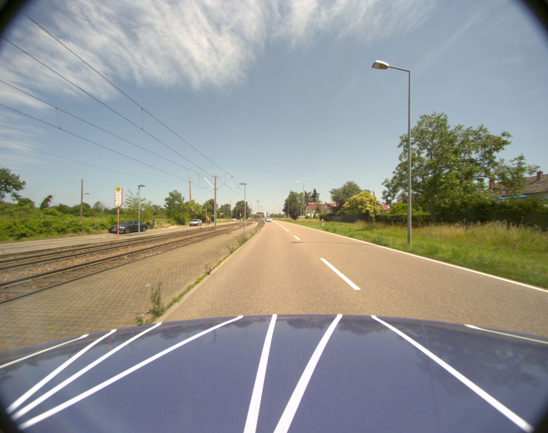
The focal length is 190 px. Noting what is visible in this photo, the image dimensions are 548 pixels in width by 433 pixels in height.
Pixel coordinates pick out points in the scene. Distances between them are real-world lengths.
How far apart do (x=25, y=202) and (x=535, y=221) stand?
81.9 meters

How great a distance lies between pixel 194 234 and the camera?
20.7m

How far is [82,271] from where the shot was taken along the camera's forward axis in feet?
21.6

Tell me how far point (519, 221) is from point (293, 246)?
16640 mm

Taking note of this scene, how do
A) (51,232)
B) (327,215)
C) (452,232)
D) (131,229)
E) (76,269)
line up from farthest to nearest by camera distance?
1. (327,215)
2. (131,229)
3. (51,232)
4. (452,232)
5. (76,269)

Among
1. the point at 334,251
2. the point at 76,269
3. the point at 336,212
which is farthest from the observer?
the point at 336,212

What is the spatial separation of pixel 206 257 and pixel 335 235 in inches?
455

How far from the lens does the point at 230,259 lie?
25.6 ft

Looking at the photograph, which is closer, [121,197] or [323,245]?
[323,245]

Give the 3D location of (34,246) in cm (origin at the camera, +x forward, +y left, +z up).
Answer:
(1277, 1596, -182)

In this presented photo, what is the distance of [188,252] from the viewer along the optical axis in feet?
28.0

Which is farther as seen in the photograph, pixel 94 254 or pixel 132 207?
pixel 132 207

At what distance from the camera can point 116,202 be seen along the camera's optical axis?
14.4m

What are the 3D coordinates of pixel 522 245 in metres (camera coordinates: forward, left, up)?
(7.83, -10.08, -1.11)

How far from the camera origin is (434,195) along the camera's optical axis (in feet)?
52.7

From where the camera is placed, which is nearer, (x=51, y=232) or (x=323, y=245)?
(x=323, y=245)

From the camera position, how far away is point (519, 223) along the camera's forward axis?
1361 centimetres

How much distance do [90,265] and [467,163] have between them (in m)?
26.3

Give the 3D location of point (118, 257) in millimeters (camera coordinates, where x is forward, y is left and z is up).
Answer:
(8974, 7313, -1825)

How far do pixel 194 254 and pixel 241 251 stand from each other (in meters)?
2.27

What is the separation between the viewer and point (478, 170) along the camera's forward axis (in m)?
14.1

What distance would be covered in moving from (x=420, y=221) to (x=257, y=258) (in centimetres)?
2353

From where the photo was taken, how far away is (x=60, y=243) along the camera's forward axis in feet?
47.2
